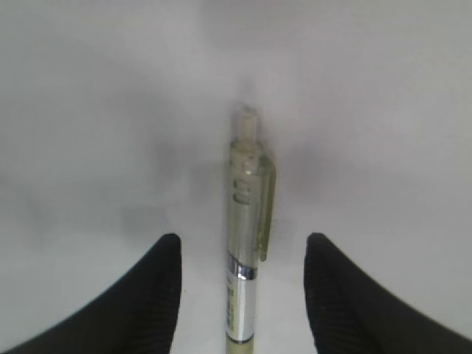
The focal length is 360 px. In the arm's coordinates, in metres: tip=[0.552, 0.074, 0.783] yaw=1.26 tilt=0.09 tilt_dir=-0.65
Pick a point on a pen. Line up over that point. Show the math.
Pen: at (247, 244)
Going straight down, the gripper lands at: (243, 245)
Gap right in the picture ~ 0.001 m
Gap up in the picture ~ 0.000 m
Picture right, in the arm's axes = (cos(yaw), sin(yaw)) = (cos(1.26), sin(1.26)) = (0.306, 0.952)
Picture up, in the arm's axes = (-sin(yaw), cos(yaw)) = (-0.952, 0.306)
Move = gap right * picture right + gap up * picture up = 0.001 * (0.306, 0.952) + 0.000 * (-0.952, 0.306) = (0.000, 0.001) m
Goal = tip + move = (0.552, 0.074) + (0.000, 0.001) = (0.552, 0.075) m
Length of the move = sqrt(0.000**2 + 0.001**2) = 0.001 m
Lined up to begin with (within 0.02 m)? 0.001 < 0.02, so yes
